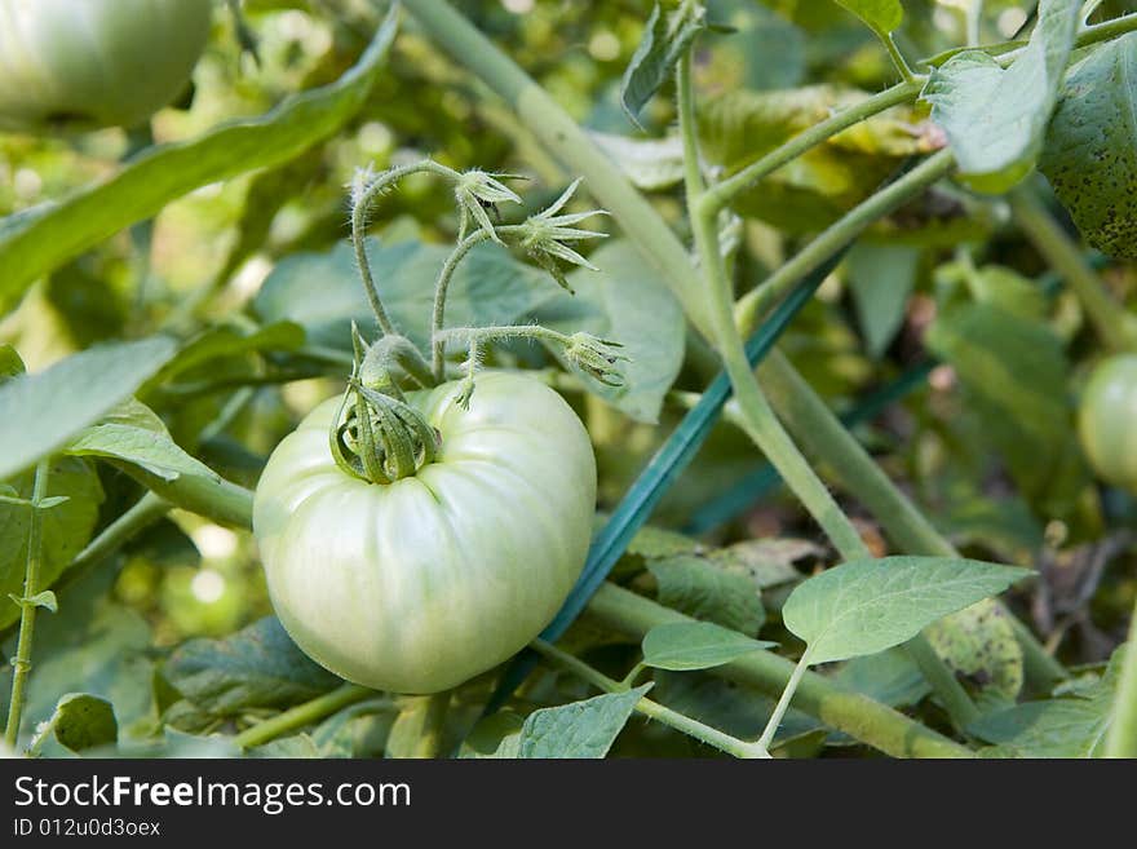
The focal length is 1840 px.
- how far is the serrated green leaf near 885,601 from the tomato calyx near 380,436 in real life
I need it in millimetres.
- About 114 mm apart.
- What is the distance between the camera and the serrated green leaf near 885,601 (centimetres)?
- The camera is 39.4 cm from the serrated green leaf near 885,601.
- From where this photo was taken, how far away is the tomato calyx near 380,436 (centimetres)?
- Looks like 38.0 cm.
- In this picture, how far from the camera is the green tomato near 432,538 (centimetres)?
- Around 37.0 cm.
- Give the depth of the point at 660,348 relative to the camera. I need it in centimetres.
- The camera is 49.8 cm from the point at 660,348.
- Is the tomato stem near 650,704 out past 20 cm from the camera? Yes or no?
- Yes.
